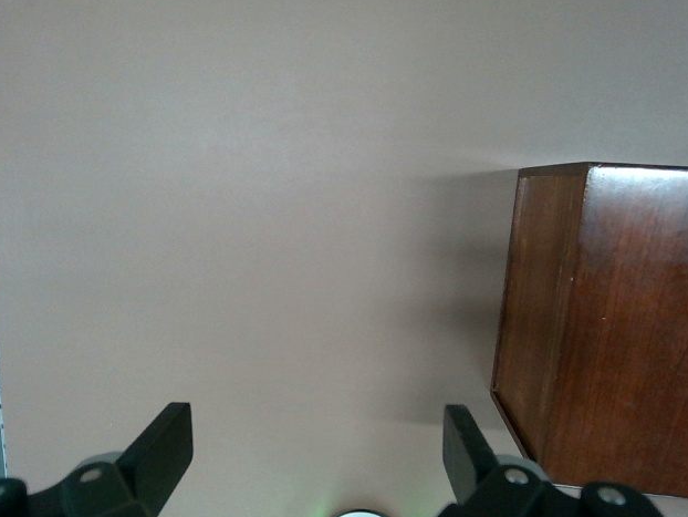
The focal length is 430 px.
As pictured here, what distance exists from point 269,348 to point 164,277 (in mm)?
203

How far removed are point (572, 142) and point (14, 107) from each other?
83.1 cm

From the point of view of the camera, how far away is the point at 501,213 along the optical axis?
624 mm

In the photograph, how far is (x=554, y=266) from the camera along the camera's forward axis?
0.465 meters

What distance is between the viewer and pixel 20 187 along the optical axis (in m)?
0.679

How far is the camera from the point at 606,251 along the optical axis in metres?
0.415

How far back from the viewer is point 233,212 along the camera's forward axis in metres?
0.657

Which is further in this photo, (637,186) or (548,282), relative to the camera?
(548,282)

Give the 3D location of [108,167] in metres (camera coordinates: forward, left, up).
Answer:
(0.661, 0.364, 0.140)

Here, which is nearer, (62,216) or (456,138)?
(456,138)

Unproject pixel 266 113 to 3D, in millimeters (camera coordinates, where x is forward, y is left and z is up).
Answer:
(628, 114, 212)

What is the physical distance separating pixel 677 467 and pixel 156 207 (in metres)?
0.743

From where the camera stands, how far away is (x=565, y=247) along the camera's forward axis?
0.440 meters

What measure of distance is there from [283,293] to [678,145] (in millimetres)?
601

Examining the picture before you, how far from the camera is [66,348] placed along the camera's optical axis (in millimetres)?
721

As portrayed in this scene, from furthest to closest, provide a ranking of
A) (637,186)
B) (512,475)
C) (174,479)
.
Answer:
(637,186), (174,479), (512,475)

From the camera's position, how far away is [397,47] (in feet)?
1.962
